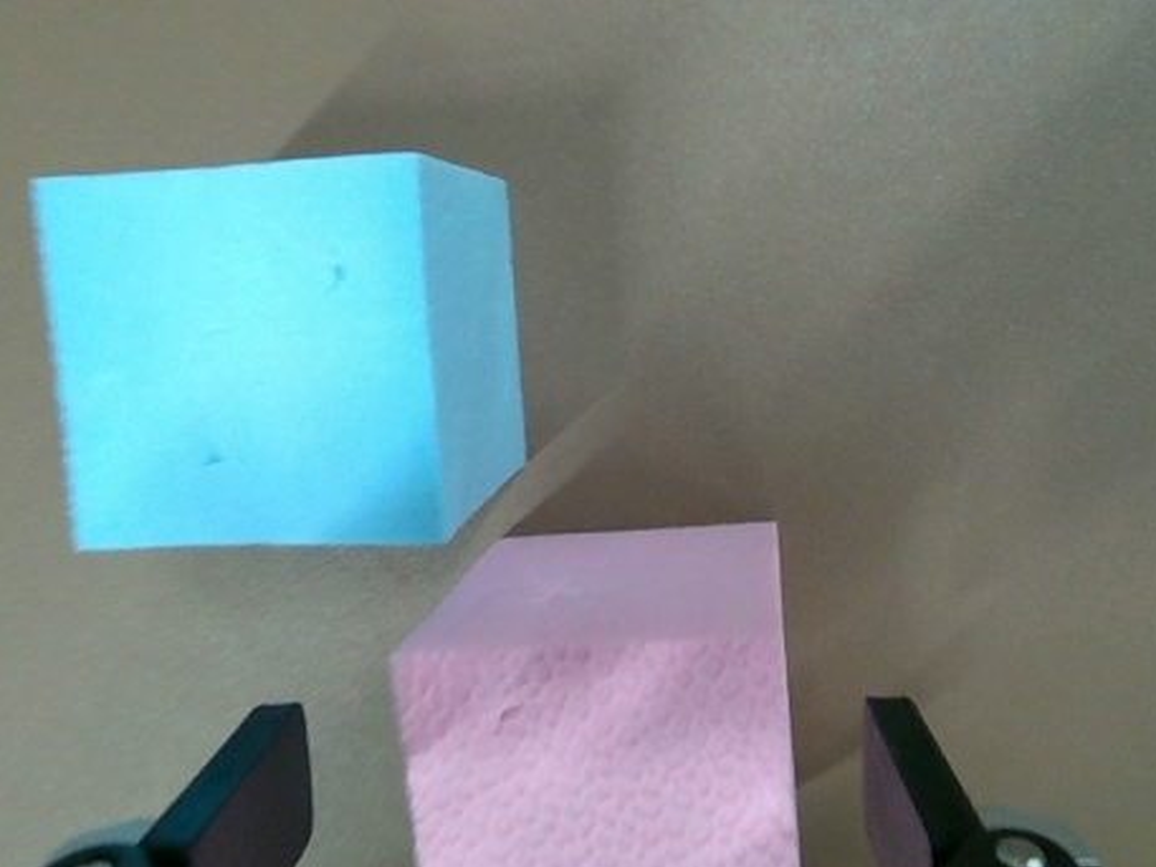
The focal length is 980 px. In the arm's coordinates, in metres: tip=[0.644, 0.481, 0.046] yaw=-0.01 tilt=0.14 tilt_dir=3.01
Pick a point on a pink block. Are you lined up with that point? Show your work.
Pink block: at (610, 751)
Spot straight below the gripper: (586, 721)
Error right in the picture ≈ 0.007 m
Error up in the picture ≈ 0.003 m
Picture right, in the arm's axes = (cos(yaw), sin(yaw)) = (cos(-0.01), sin(-0.01)) = (1.000, -0.010)
Picture up, in the arm's axes = (-sin(yaw), cos(yaw)) = (0.010, 1.000)
Move = error right × picture right + error up × picture up = 0.007 × (1.000, -0.010) + 0.003 × (0.010, 1.000) = (0.007, 0.003) m
Target = tip + move = (0.644, 0.481) + (0.007, 0.003) = (0.651, 0.484) m
Length of the move = √(0.007² + 0.003²) = 0.008 m
Lined up (within 0.02 m)? 0.008 < 0.02, so yes
